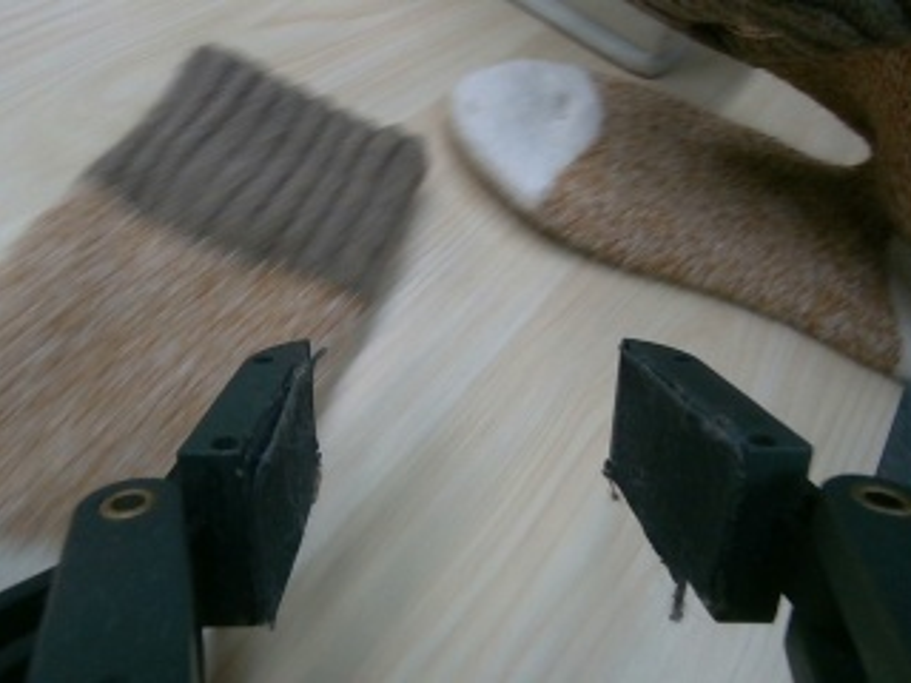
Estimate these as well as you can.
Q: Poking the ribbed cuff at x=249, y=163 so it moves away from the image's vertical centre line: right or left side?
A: right
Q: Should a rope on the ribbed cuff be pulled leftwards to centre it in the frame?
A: no
